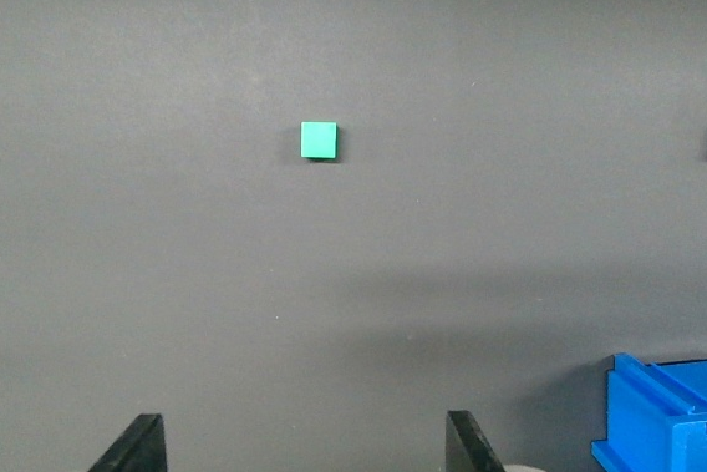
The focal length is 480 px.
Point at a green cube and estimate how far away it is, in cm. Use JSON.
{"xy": [318, 135], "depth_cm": 49.9}
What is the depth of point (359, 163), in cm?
52.8
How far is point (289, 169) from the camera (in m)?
0.529
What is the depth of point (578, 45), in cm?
50.6
